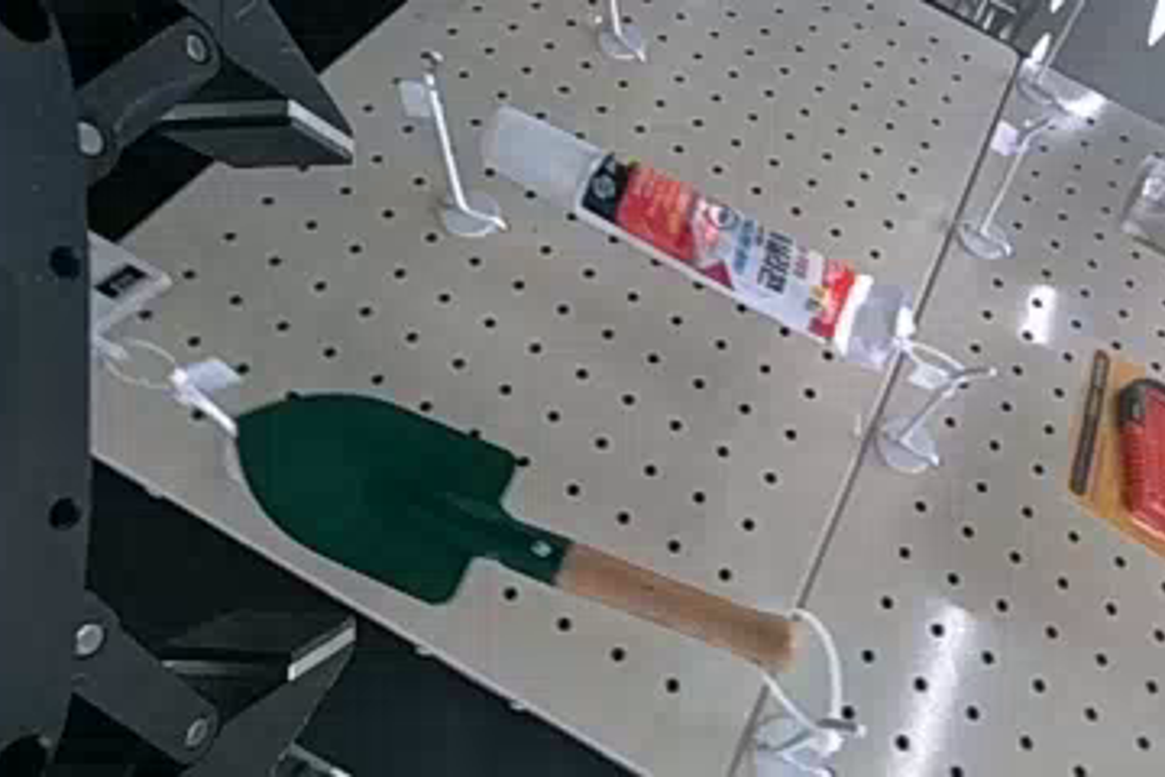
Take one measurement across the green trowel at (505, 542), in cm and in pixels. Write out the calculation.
Physical span ≈ 21.4 cm
Edge pixels: (241, 430), (788, 664)
Apparent span = √((788 - 241)² + (664 - 430)²) = 595 px
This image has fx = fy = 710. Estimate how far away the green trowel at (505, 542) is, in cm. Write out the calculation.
Depth = focal length · physical span / apparent span = 710 · 21.4 / 595 = 25.5 cm
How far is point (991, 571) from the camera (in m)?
0.38
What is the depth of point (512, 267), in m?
0.40
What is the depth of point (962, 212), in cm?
48.7
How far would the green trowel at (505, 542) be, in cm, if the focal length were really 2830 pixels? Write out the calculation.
Depth = focal length · physical span / apparent span = 2830 · 21.4 / 595 = 101.8 cm
